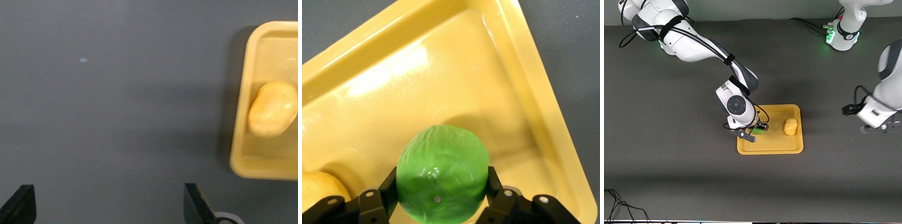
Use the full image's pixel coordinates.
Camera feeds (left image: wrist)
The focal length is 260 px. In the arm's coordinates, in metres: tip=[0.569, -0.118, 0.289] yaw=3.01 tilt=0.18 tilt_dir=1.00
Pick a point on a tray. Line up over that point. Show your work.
Tray: pixel (282, 141)
Where the gripper would land: (132, 98)
Gap right in the image ≈ 0.266 m
Gap up in the image ≈ -0.082 m
Image right, in the arm's axes = (cos(yaw), sin(yaw)) = (cos(3.01), sin(3.01)) = (-0.991, 0.131)
Image up, in the arm's axes = (-sin(yaw), cos(yaw)) = (-0.131, -0.991)
Move = gap right · image right + gap up · image up = 0.266 · (-0.991, 0.131) + (-0.082) · (-0.131, -0.991) = (-0.253, 0.116) m
Target = tip + move = (0.569, -0.118) + (-0.253, 0.116) = (0.316, -0.002) m
Length of the move = √((-0.253)² + 0.116²) = 0.278 m
Lined up before moving (within 0.02 m)? 0.278 ≥ 0.02, so no
